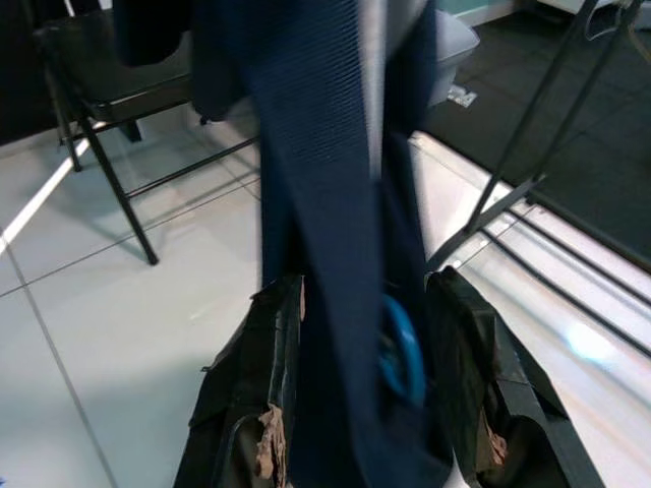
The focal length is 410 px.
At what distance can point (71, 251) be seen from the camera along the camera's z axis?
99.4 centimetres

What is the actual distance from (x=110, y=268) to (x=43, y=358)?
227 mm

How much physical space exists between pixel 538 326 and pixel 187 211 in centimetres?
88.3

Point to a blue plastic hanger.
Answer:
(402, 351)

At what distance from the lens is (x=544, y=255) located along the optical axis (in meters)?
1.024

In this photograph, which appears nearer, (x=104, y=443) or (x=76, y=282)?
(x=104, y=443)

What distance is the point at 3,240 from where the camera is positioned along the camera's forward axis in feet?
3.300

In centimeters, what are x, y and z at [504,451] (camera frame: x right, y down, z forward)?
(2.9, 3.5, 6.6)

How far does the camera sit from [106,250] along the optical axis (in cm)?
99.7

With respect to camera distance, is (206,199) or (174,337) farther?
(206,199)

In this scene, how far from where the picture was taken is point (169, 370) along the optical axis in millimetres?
803

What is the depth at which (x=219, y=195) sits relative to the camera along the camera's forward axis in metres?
1.118

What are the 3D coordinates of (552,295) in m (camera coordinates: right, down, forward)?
(0.522, 0.131, 0.943)

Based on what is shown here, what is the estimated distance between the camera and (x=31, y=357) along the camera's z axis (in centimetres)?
82.9

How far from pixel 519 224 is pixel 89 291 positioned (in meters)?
1.078

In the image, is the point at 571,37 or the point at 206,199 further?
the point at 206,199

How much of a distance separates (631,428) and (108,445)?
94.6cm

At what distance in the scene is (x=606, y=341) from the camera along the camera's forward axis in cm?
87.2
